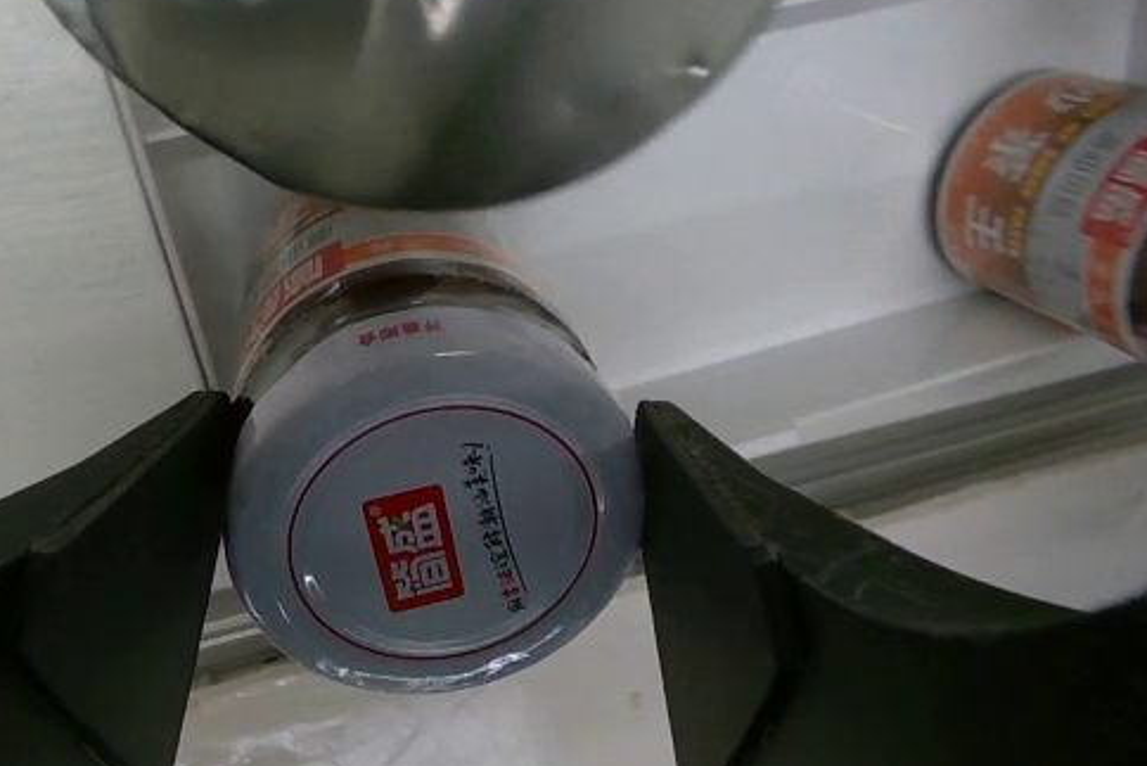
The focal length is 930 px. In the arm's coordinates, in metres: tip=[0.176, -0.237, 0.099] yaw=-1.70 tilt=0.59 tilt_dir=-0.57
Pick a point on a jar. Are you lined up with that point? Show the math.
Jar: at (432, 525)
Going straight down, the gripper lands at: (432, 419)
Offset right in the picture ≈ -0.006 m
Offset up in the picture ≈ -0.004 m
Picture right, in the arm's axes = (cos(yaw), sin(yaw)) = (cos(-1.70), sin(-1.70)) = (-0.129, -0.992)
Picture up, in the arm's axes = (-sin(yaw), cos(yaw)) = (0.992, -0.129)
Move = offset right × picture right + offset up × picture up = -0.006 × (-0.129, -0.992) + (-0.004) × (0.992, -0.129) = (-0.003, 0.006) m
Goal = tip + move = (0.176, -0.237) + (-0.003, 0.006) = (0.173, -0.231) m
Distance to move = √((-0.003)² + 0.006²) = 0.007 m
Lined up (within 0.02 m)? 0.007 < 0.02, so yes
